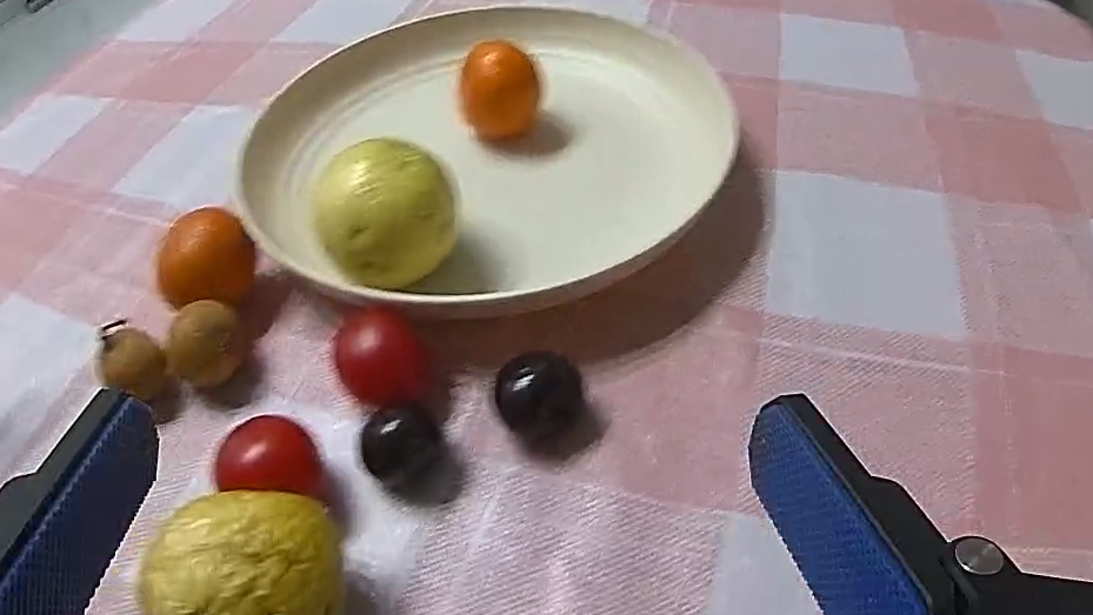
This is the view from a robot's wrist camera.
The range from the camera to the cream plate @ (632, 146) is 0.285 m.
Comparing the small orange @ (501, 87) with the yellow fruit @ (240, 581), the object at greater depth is the small orange.
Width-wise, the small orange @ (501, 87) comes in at 0.033 m.
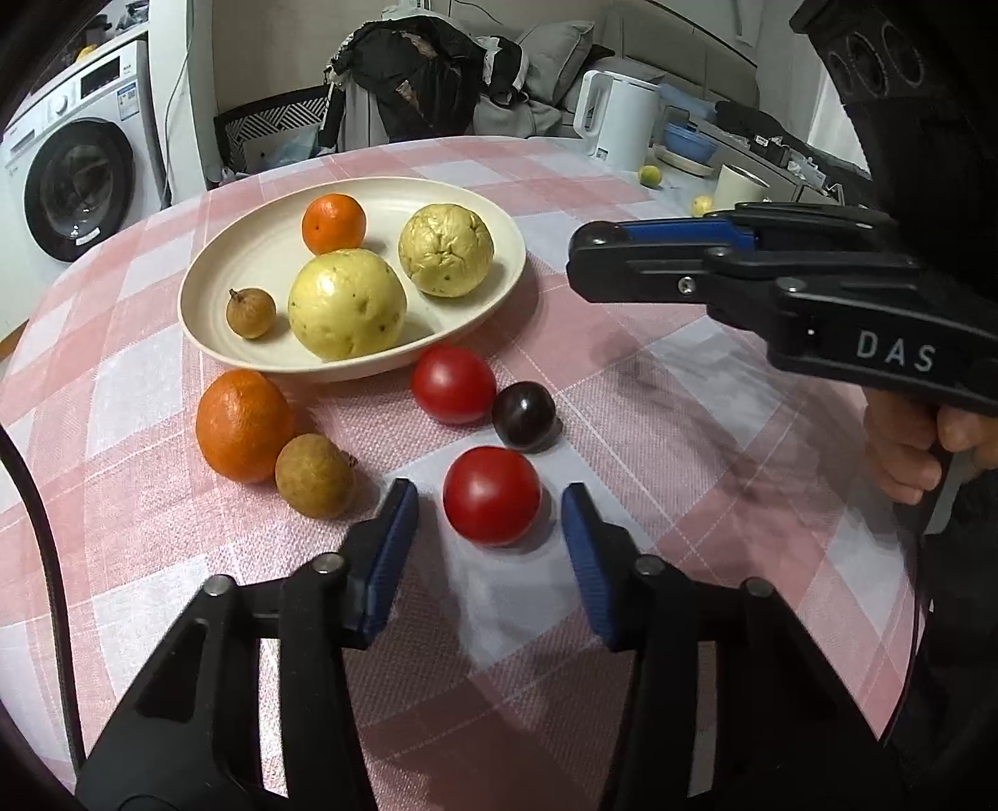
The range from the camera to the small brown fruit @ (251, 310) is 0.155 m.
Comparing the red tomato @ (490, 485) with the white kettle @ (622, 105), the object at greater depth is the white kettle.
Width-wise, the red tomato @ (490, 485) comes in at 0.030 m.
